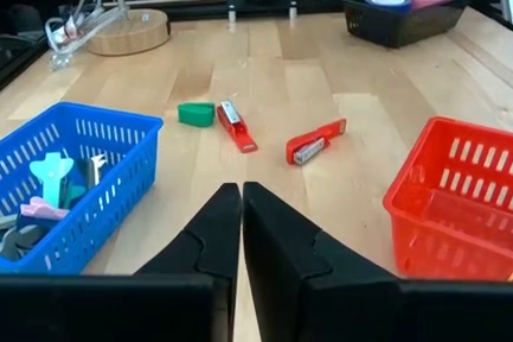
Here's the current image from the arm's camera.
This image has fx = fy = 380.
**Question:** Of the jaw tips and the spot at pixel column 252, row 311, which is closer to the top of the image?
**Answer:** the jaw tips

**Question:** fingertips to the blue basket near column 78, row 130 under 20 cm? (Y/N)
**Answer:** N

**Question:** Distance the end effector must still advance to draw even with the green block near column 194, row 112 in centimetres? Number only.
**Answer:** 28.8

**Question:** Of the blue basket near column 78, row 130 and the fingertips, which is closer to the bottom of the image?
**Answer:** the fingertips

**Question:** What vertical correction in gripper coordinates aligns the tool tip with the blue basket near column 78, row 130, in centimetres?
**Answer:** down by 6.2

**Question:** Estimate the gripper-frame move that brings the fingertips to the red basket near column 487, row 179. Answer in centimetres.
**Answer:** right by 19.2; down by 6.9; forward by 14.7

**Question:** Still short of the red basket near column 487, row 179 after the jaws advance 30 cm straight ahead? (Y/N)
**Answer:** N

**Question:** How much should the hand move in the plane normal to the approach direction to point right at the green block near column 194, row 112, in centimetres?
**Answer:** left by 1.9; down by 6.2

